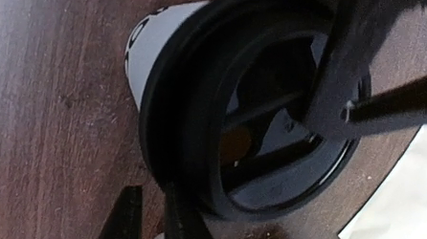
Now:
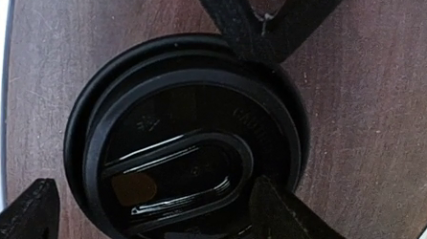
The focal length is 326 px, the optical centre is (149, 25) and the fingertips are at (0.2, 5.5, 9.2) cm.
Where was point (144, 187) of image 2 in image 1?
[241, 142]
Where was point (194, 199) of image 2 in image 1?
[285, 151]
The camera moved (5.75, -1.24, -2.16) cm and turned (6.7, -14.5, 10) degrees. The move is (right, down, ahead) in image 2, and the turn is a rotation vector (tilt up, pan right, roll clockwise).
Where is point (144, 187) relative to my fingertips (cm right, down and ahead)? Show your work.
Match in image 1: (241, 142)
Lens distortion: noticeable, but triangulation still works here
Without the rotation = (241, 142) rotated by (-6.7, 14.5, -10) degrees = (374, 176)
Parallax in x = 374 - 144 = 230 px
Pixels from centre = 374 - 149 = 225 px
Depth = (focal length × move right - pixels from centre × move ahead) / parallax = (326 × 5.75 - 225 × (-2.16)) / 230 = (1874.5 - (-486)) / 230 = 2360.5 / 230 = 10.3 cm
Right of the camera ≈ -0.2 cm
Down from the camera ≈ 5.6 cm
Offset = (right, down, depth) - fingertips = (-0.2, 5.6, 10.3) - (0.2, 5.5, 9.2) = (-0.4, 0.1, 1.1) cm
Would the fingertips close on that exact spot? maybe
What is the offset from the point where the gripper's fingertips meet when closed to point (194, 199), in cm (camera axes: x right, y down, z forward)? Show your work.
Match in image 1: (285, 151)
Lens distortion: too large to triangulate
Depth ≈ 9.4 cm
Right of the camera ≈ 1.5 cm
Down from the camera ≈ 5.6 cm
Offset = (right, down, depth) - fingertips = (1.5, 5.6, 9.4) - (0.2, 5.5, 9.2) = (1.3, 0.1, 0.2) cm
Would the fingertips close on that exact spot? yes
